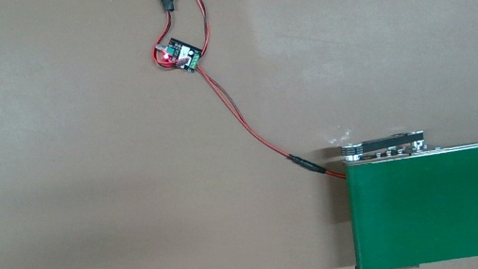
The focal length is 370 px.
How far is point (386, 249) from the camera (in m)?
0.492
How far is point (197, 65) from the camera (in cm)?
53.7
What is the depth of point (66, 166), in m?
0.561
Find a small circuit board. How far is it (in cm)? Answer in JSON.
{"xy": [185, 54], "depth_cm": 52.5}
